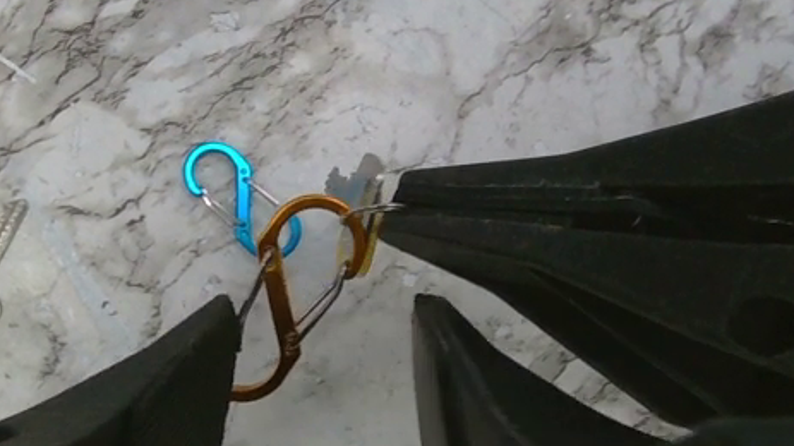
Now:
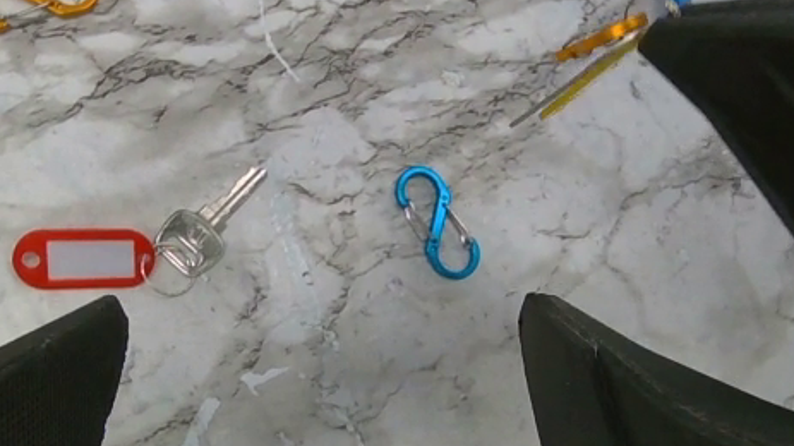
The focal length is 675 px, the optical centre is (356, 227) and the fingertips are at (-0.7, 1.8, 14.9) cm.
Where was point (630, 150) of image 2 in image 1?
[456, 46]
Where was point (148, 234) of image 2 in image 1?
out of view
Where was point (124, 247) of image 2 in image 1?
out of view
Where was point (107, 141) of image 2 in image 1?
out of view
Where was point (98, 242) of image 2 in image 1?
out of view
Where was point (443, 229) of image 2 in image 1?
[252, 206]
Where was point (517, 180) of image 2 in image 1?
[329, 122]
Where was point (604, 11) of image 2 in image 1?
out of view
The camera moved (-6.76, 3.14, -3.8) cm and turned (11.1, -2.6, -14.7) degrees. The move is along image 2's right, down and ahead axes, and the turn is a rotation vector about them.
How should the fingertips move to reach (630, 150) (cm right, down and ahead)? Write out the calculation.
Match in image 1: (456, 46)
Lens distortion: small
Without the rotation = (456, 46) rotated by (-11.1, 2.6, 14.7) degrees = (510, 213)
Shift in x = 510 − 630 = -120 px
Pixels from centre = 510 − 356 = 154 px
Depth = (focal length × move right − pixels from centre × move ahead) ÷ shift = (675 × (-6.76) − 154 × (-3.8)) ÷ (-120) = (-4563 − (-585.2)) ÷ (-120) = -3977.8 ÷ (-120) = 33.1 cm
Right of the camera = (x − centre x) × depth ÷ focal length = (630 − 356) × 33.1 ÷ 675 = 13.4 cm
Down from the camera = (y − centre y) × depth ÷ focal length = (150 − 227) × 33.1 ÷ 675 = -3.8 cm
Offset = (right, down, depth) − fingertips = (13.4, -3.8, 33.1) − (-0.7, 1.8, 14.9) = (14.1, -5.6, 18.2) cm
Is that point where the fingertips would close? no
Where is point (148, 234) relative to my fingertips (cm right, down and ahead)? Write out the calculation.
Match in image 1: out of view, so can't triangulate
Depth by eye ≈ 25.7 cm
Right of the camera = (x − centre x) × depth ÷ focal length = (148 − 356) × 25.7 ÷ 675 = -7.9 cm
Down from the camera = (y − centre y) × depth ÷ focal length = (234 − 227) × 25.7 ÷ 675 = 0.3 cm
Offset = (right, down, depth) − fingertips = (-7.9, 0.3, 25.7) − (-0.7, 1.8, 14.9) = (-7.2, -1.5, 10.8) cm
Is that point where the fingertips would close? no
